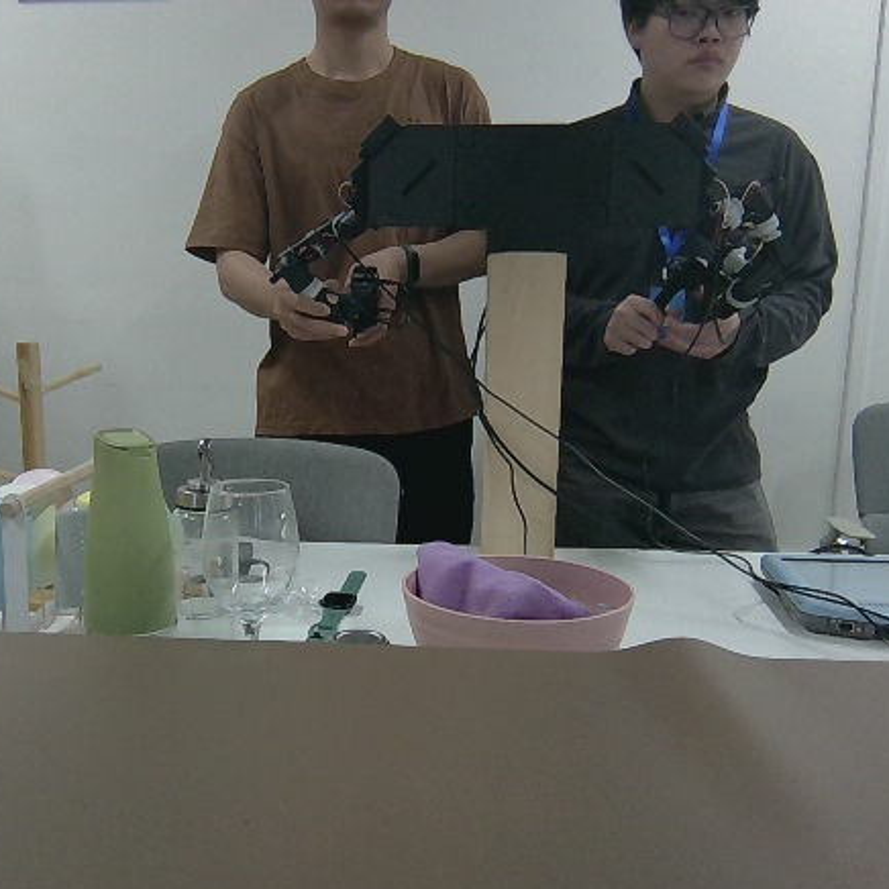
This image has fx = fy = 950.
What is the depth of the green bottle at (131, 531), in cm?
69.5
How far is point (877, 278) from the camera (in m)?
2.387
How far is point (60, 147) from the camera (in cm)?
243.4
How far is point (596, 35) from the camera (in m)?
2.335
